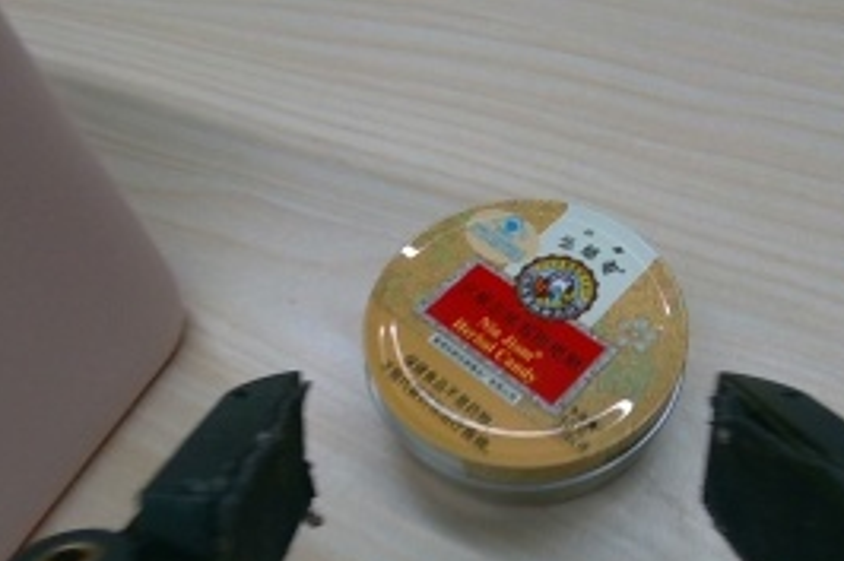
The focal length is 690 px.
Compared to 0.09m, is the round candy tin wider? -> No.
